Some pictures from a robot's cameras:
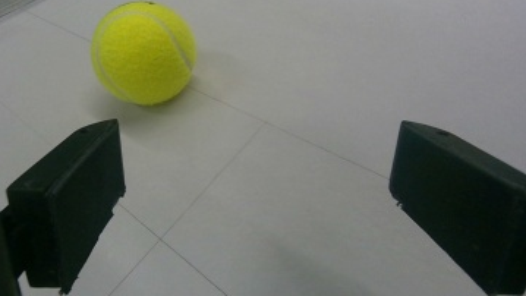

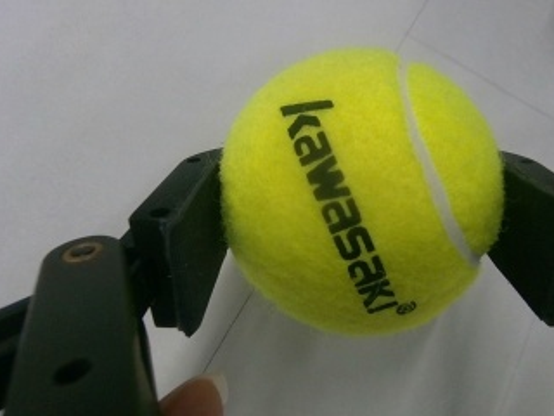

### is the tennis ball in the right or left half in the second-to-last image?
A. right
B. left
B

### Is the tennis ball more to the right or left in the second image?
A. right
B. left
A

